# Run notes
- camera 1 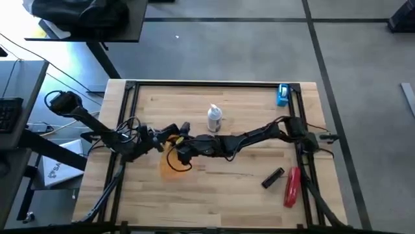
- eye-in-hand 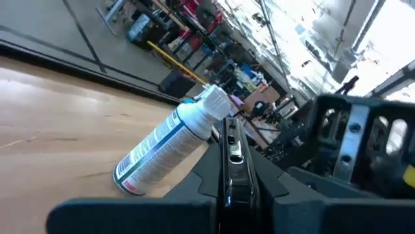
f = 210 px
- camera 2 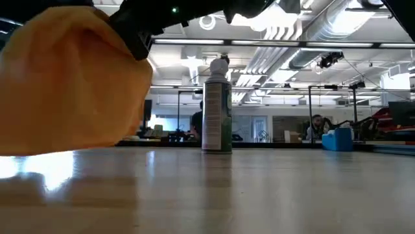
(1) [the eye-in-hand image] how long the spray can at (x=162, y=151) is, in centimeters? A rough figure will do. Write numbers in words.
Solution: twenty-two centimetres
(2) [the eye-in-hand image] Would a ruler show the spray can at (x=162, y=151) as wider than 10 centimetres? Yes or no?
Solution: no
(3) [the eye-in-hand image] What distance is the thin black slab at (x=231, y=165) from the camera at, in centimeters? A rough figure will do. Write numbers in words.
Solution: eight centimetres
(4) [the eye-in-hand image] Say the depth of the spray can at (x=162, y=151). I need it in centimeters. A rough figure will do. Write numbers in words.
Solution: thirty centimetres
